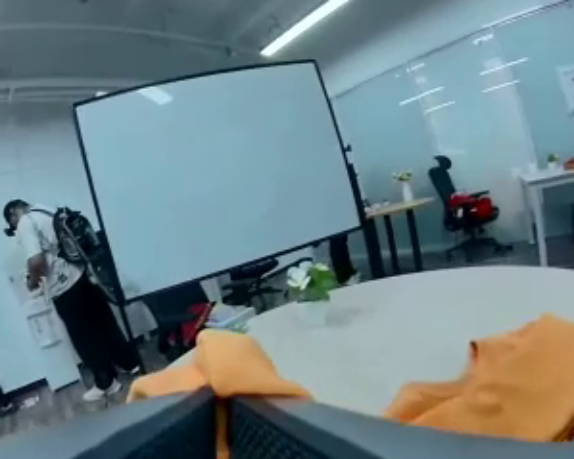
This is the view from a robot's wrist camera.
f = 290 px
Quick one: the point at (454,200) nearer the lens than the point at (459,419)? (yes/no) No
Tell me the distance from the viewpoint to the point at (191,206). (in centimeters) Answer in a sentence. The image puts the point at (191,206) at a depth of 113.5 cm.
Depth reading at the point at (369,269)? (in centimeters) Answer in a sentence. In this image, the depth of the point at (369,269) is roughly 364.3 cm.
